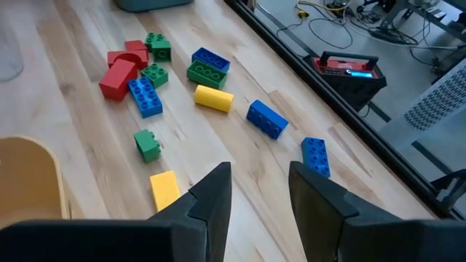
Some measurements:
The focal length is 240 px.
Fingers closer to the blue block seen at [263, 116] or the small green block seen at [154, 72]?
the blue block
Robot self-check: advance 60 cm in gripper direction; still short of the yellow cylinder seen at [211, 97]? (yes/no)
no
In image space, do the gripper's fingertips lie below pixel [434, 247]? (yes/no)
no
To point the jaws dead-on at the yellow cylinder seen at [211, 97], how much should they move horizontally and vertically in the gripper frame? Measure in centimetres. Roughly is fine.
5 cm to the left, 3 cm down
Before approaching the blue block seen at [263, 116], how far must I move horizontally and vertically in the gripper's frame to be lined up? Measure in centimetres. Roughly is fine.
3 cm to the right, 5 cm down
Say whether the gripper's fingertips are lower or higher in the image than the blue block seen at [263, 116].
lower
